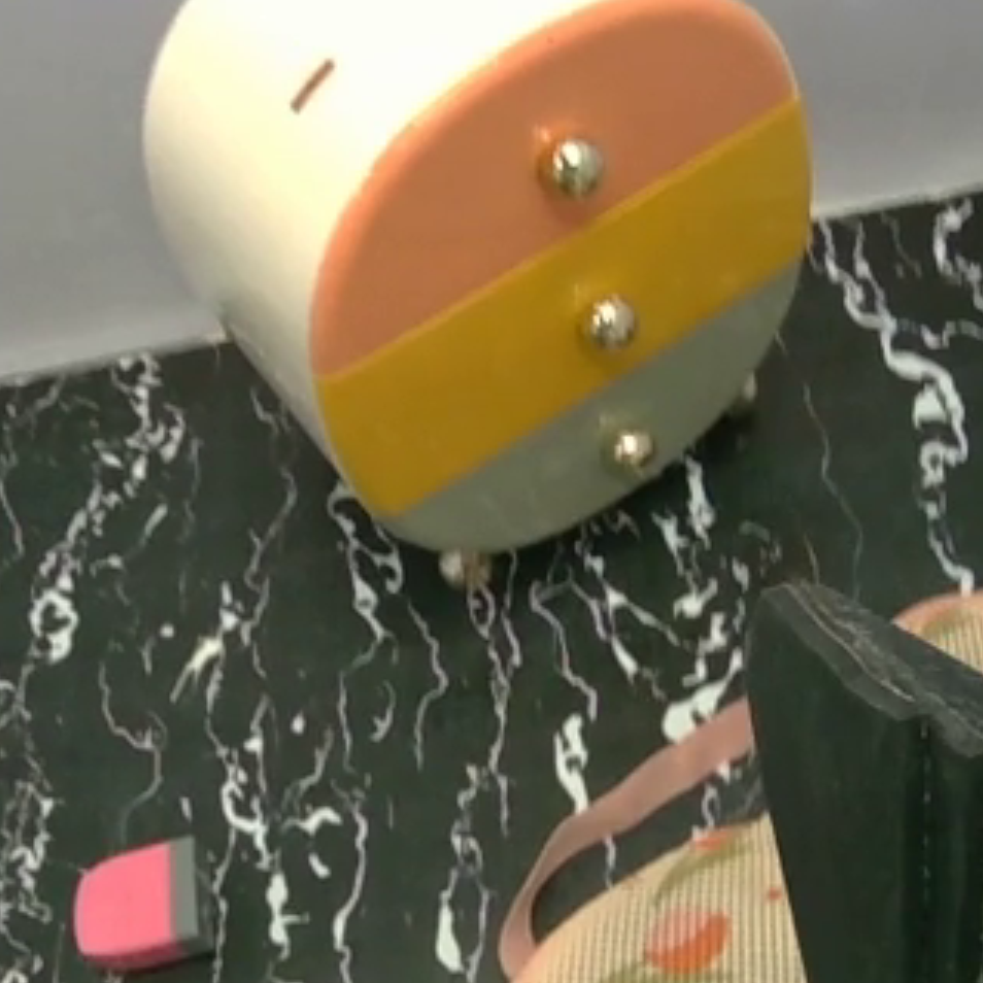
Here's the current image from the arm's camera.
How far does the camera sit from the small pink block at pixel x=146, y=913 (centimeters)? Round it. Digits only.
53
Would a 3.1 cm slot accommodate the small pink block at pixel x=146, y=913 widthwise? Reply YES or NO.
NO.
